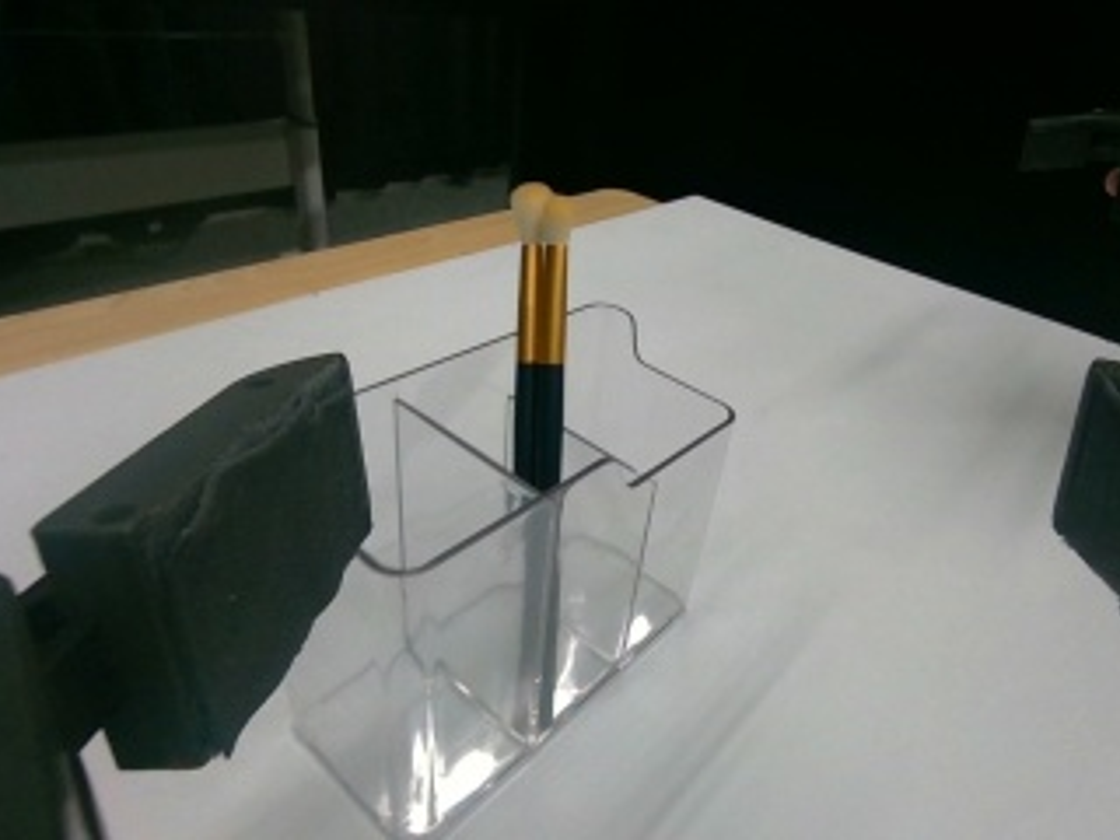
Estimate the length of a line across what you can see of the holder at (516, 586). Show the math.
Real size ≈ 14.6 cm
Edge pixels: (294, 713), (663, 375)
Apparent size = sqrt((663 - 294)^2 + (713 - 375)^2) = 500 px
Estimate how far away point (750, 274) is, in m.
0.579
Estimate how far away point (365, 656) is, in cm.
16.5
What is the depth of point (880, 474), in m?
0.376
